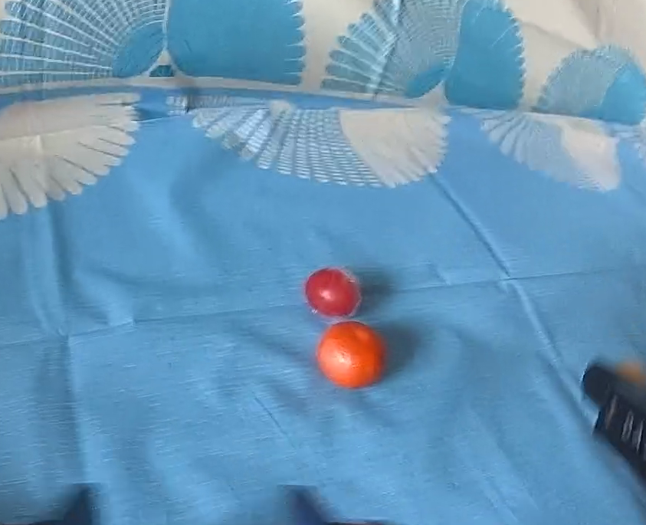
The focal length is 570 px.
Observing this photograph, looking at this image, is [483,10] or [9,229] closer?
[9,229]

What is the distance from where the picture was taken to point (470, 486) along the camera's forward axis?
282 mm

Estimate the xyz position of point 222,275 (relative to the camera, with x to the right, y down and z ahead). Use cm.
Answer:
(-6.1, 0.8, 34.7)

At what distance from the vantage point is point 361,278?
377 millimetres

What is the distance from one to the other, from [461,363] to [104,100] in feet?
1.127

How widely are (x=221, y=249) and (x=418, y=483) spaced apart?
18.9 cm

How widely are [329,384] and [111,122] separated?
0.282 meters

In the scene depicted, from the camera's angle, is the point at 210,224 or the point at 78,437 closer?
the point at 78,437

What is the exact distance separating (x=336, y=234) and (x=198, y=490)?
8.42 inches

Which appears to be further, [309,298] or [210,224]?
[210,224]

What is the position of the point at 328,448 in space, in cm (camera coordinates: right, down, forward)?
(0.4, 9.3, 27.7)

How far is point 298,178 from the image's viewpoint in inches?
17.42

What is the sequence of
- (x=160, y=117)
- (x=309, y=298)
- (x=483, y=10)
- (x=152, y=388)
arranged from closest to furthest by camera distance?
(x=152, y=388)
(x=309, y=298)
(x=160, y=117)
(x=483, y=10)

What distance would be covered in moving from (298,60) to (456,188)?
0.183 meters

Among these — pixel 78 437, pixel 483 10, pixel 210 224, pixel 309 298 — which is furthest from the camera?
pixel 483 10

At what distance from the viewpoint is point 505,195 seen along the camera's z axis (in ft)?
1.679

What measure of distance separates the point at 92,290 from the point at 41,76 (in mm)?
214

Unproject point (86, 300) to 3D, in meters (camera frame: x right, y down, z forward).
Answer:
(-0.135, 0.019, 0.307)

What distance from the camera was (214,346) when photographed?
0.306 m

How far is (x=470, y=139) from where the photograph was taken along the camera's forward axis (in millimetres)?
567

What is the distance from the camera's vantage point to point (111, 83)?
0.439 m

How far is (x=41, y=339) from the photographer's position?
0.280 meters

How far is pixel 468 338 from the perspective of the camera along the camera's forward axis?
0.363 metres
